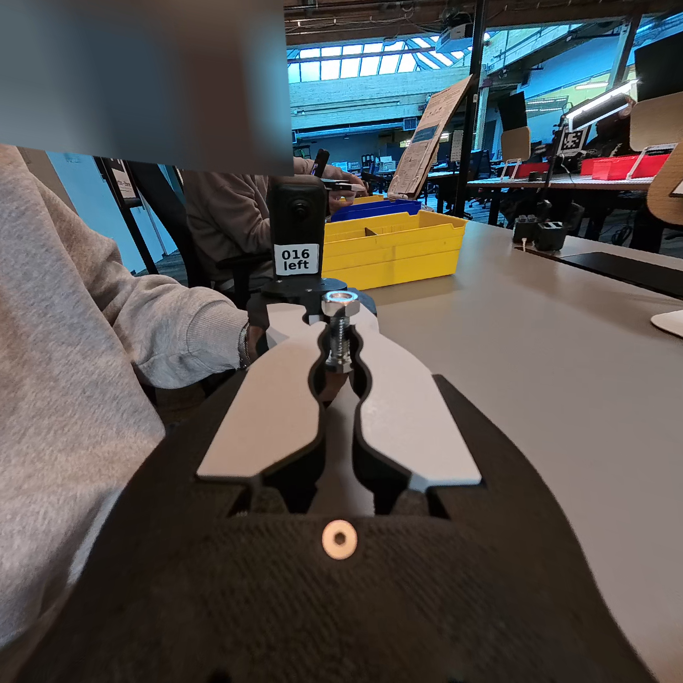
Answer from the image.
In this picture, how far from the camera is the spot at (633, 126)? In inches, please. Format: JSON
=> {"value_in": 60.4}
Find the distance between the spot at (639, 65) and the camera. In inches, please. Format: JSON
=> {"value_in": 54.5}
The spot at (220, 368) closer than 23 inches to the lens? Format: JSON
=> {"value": true}
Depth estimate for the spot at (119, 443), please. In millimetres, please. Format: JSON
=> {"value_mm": 263}
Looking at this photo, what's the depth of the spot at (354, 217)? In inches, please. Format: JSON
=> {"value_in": 36.7}
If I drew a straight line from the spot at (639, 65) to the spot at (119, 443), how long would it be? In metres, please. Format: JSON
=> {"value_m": 2.447}
